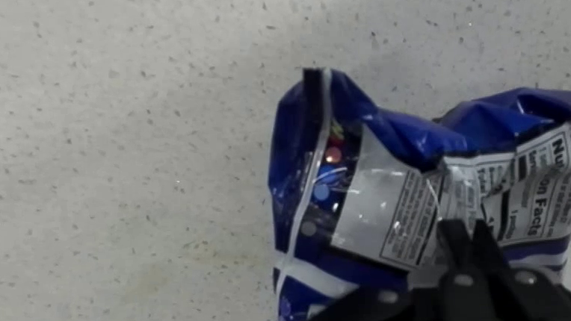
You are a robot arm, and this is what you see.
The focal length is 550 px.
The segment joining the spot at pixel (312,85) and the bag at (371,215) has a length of 42 millimetres.
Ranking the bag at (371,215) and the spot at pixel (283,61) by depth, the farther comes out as the spot at pixel (283,61).
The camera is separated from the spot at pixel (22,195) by 277 millimetres.
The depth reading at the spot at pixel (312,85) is 165 millimetres.
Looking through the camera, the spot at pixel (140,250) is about 283 millimetres away.
